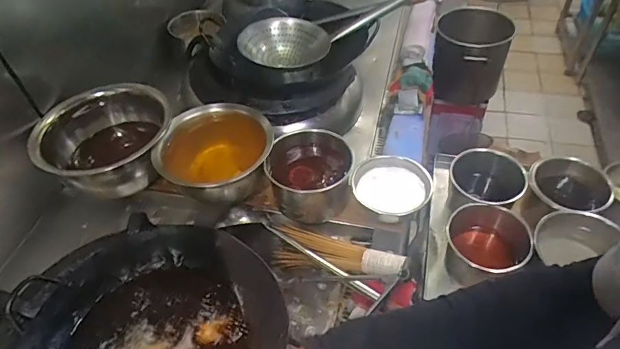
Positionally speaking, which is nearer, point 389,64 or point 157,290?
point 157,290

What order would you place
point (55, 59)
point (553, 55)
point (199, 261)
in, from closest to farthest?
point (199, 261) < point (55, 59) < point (553, 55)

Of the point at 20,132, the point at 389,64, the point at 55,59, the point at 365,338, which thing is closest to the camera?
the point at 365,338

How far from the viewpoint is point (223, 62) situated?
121.4cm

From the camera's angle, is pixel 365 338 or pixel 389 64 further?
pixel 389 64

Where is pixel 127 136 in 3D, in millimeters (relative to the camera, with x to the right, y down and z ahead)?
(-478, -100, 1113)

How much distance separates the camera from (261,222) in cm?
90.9

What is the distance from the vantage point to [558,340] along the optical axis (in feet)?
1.411

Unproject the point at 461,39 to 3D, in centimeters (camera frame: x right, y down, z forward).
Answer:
(53.7, -47.8, 151.0)

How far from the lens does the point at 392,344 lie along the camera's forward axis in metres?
0.423

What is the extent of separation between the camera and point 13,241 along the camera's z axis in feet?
3.558

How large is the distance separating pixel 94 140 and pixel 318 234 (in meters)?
0.642

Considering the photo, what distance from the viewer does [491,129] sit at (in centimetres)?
189.9

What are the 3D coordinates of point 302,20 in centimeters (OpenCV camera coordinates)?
(-2.1, -44.6, 123.2)

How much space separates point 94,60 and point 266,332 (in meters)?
1.693

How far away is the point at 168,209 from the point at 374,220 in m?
0.524

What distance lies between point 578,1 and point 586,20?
212mm

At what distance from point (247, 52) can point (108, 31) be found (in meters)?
0.977

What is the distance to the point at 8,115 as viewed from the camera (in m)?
1.087

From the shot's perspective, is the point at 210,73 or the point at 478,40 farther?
the point at 478,40

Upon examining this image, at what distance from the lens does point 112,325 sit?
764mm

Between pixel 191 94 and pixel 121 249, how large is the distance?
49.4 cm

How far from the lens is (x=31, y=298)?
752 millimetres
